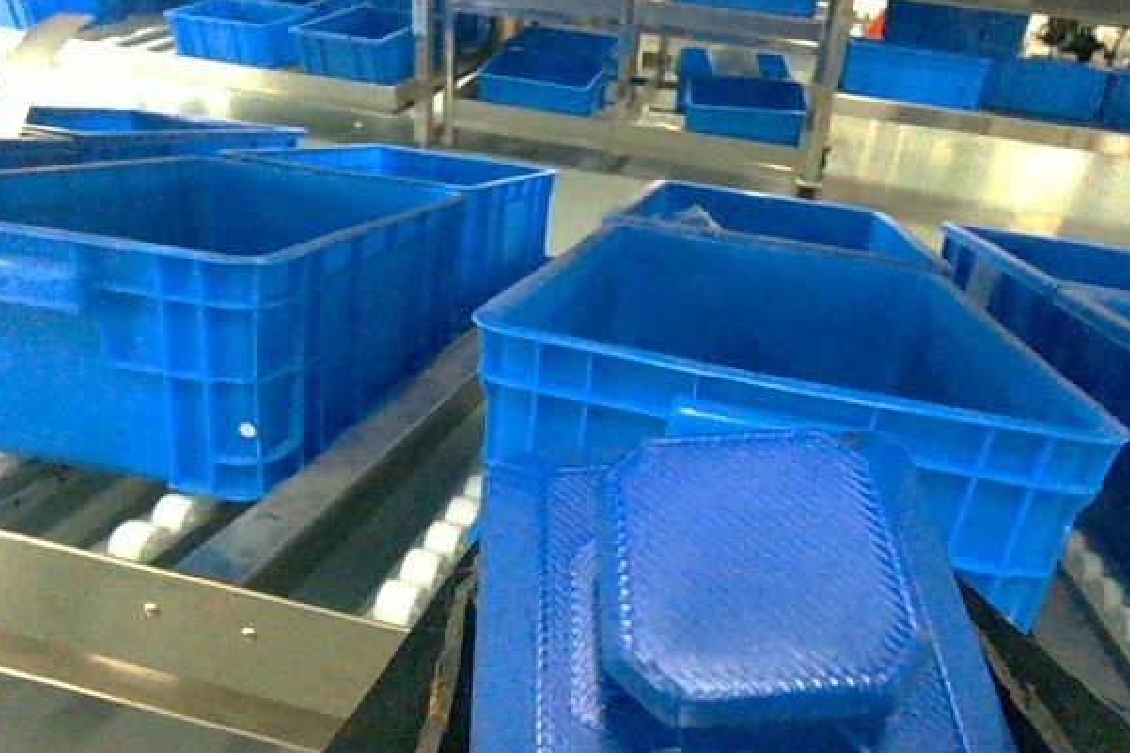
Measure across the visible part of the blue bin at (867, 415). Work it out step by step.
Real size ≈ 31.5 cm
Opposite edges: (498, 298), (1097, 488)
Apparent size = sqrt((1097 - 498)^2 + (488 - 298)^2) = 628 px
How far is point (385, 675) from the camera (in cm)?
7.4
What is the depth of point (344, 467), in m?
0.547
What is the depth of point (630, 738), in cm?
6.2
